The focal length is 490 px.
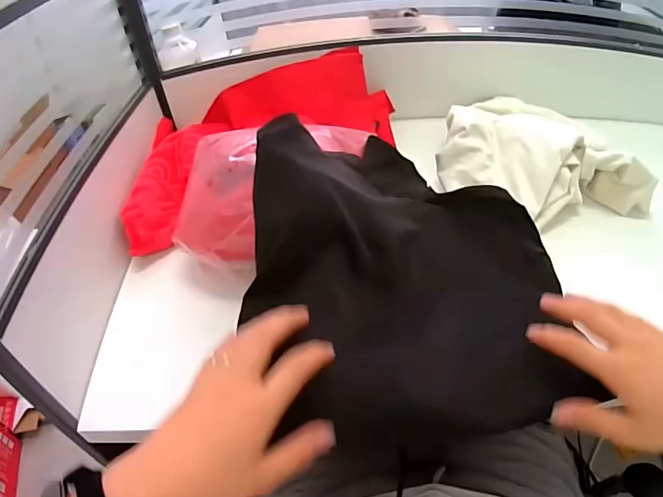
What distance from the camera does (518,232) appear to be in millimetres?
476

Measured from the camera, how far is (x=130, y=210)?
0.543 m

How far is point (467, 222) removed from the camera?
49.3cm

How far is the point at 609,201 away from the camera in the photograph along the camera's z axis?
534 mm

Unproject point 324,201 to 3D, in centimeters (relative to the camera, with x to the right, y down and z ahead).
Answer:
(-0.6, -3.8, 39.2)

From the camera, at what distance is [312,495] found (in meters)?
0.446

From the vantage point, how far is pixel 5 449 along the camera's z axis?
1.168m

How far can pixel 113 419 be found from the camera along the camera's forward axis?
55.4cm

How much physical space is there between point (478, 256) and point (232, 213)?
9.44 inches

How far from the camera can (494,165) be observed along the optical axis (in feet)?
1.795

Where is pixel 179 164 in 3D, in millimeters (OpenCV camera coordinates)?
(-199, -116, 616)

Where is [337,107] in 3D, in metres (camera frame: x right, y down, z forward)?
(0.008, -0.201, 0.666)

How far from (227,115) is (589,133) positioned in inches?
20.08

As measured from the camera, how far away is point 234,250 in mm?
457
